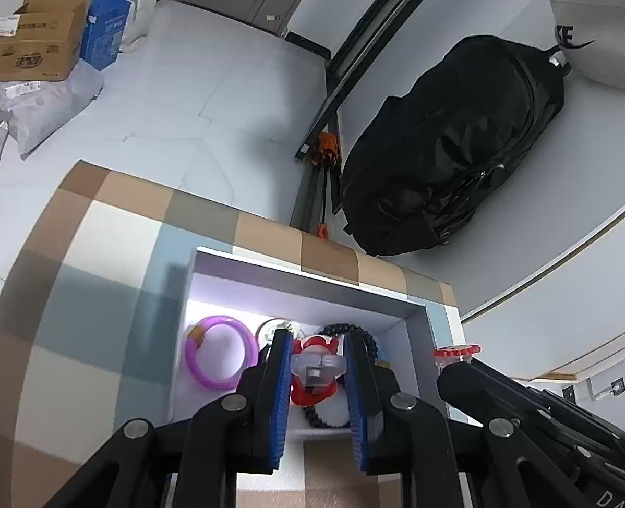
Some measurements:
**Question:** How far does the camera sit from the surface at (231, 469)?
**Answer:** 5.9 cm

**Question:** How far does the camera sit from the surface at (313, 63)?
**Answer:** 187.7 cm

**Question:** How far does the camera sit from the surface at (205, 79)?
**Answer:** 115.8 cm

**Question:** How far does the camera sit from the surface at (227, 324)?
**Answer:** 21.3 cm

